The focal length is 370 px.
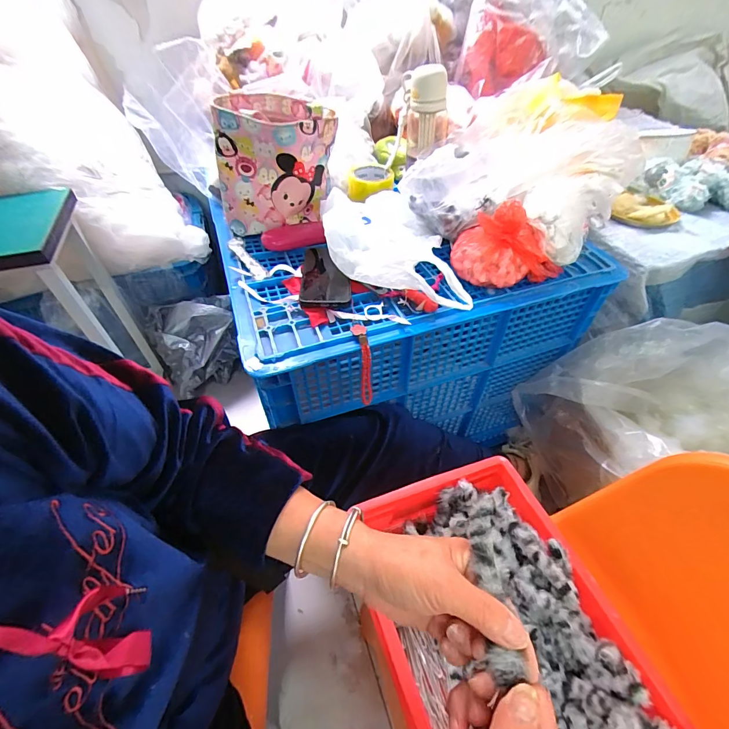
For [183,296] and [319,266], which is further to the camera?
[183,296]

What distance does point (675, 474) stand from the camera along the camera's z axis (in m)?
0.39

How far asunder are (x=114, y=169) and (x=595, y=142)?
0.92 metres

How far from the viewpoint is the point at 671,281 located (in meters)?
0.66

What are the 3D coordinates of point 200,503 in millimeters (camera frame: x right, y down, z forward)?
(-145, 122, 328)

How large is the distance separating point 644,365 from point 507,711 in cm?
63.4

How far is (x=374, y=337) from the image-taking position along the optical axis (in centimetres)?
53.8

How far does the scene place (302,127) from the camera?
1.961ft

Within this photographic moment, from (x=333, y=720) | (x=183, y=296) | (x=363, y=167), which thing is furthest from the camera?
(x=183, y=296)

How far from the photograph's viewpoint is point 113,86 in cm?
96.4

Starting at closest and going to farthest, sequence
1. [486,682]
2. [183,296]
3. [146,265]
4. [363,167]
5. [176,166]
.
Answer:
[486,682] < [176,166] < [363,167] < [146,265] < [183,296]

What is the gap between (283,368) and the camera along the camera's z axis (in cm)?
50.5

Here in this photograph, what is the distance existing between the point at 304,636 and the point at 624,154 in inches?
39.04

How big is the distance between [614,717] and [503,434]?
0.65 metres

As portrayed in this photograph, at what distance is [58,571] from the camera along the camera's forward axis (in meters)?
0.21

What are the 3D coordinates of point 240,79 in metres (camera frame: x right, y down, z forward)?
(-0.279, -0.640, 0.835)

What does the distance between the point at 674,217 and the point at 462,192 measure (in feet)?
1.45

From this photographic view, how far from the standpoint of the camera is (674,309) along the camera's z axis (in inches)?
27.49

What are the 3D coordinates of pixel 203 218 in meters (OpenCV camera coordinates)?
(-0.479, -0.432, 1.104)

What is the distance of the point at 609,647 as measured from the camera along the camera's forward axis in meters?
0.38

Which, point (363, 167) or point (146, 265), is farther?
point (146, 265)

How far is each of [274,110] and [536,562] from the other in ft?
2.69

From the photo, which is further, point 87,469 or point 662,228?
point 662,228
